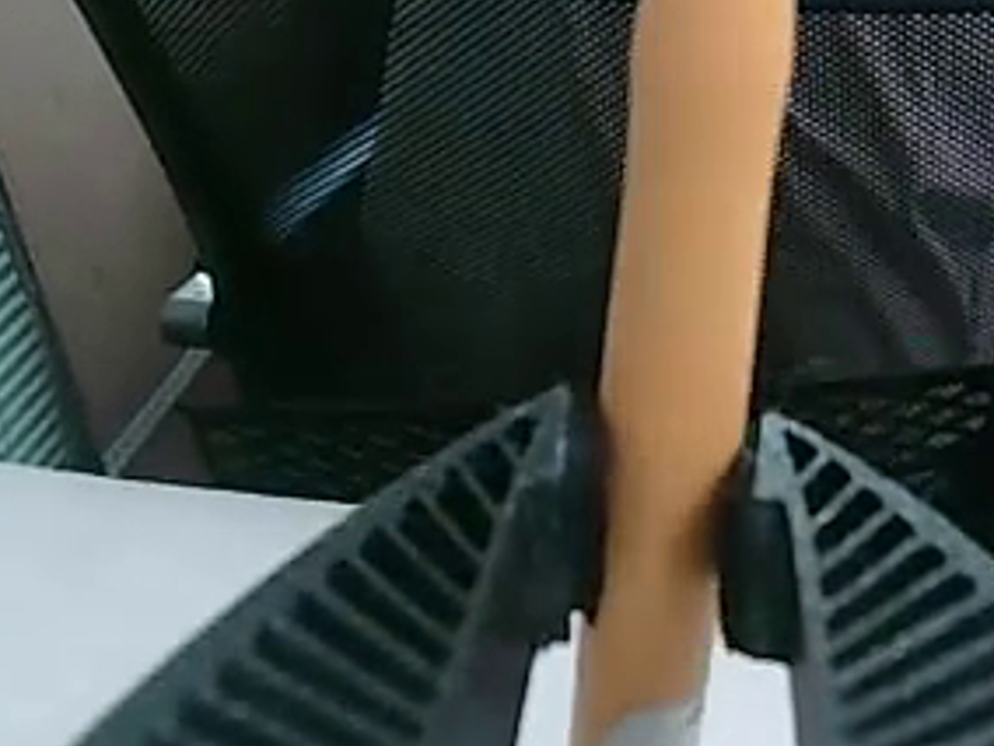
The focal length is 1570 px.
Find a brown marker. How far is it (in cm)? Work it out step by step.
Position in the image: (719, 19)
Edge pixels: (604, 409), (743, 423)
Apparent size = √((743 - 604)² + (423 - 409)²) = 140 px
Physical size ≈ 1.2 cm
Distance from the camera = focal length · physical size / apparent size = 1570 · 1.2 / 140 = 13.5 cm
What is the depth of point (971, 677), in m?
0.101
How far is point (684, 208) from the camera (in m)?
0.132
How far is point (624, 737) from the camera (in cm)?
14.1
